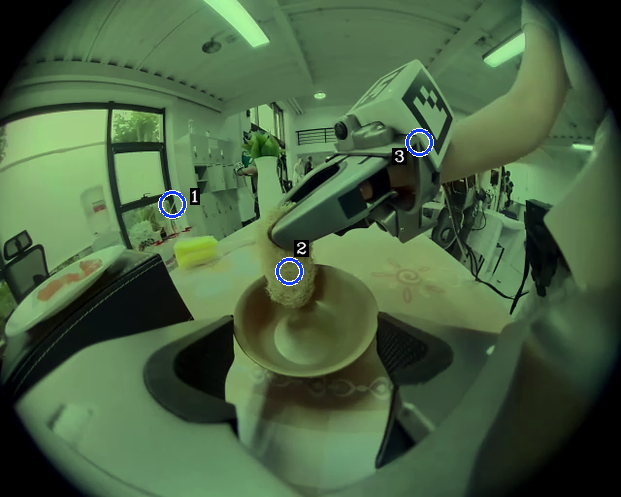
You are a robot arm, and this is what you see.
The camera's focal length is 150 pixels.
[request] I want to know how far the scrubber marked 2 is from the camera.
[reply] The depth at the scrubber marked 2 is 13cm.
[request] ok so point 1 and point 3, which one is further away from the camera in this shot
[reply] Depth comparison of point 1 and point 3: the farther is point 1.
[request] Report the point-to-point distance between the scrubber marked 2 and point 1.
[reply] The distance from the scrubber marked 2 to point 1 is 296cm.
